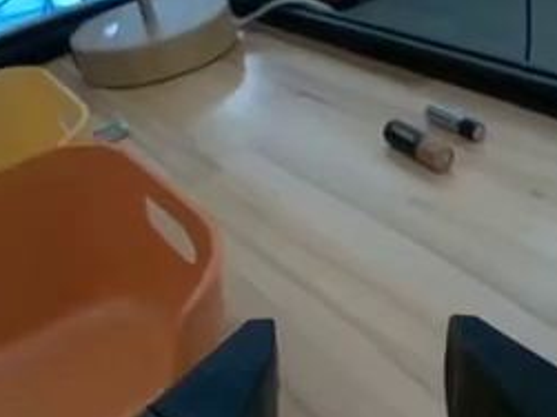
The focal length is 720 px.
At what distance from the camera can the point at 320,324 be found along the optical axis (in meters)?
0.297

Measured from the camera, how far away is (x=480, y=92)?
1.457ft

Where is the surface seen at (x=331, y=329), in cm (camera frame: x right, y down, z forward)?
(2.1, 4.9, 29.3)

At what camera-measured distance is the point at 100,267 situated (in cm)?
32.4

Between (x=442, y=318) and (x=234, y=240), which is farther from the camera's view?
(x=234, y=240)

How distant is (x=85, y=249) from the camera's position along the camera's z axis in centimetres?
32.0

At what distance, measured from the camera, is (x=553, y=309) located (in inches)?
10.93

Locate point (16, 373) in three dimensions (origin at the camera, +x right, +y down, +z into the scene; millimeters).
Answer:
(-112, 71, 306)

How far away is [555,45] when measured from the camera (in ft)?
8.181

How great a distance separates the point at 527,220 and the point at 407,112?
0.450 ft

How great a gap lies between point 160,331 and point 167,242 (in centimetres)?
4.9

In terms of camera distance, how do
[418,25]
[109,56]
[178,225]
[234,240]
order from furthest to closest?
[418,25]
[109,56]
[234,240]
[178,225]

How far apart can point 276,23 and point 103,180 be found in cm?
36.8

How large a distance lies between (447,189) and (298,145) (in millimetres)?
107

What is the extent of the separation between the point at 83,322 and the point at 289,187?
133 millimetres

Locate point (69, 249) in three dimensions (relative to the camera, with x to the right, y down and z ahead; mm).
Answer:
(-92, 18, 318)

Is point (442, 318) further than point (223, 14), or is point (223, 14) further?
point (223, 14)

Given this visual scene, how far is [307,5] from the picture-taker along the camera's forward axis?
609 millimetres

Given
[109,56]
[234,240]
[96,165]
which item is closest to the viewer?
[96,165]

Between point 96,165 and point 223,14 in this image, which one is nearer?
point 96,165

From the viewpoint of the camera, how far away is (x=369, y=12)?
3170mm

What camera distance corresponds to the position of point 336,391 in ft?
0.867

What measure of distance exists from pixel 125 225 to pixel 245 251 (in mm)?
69
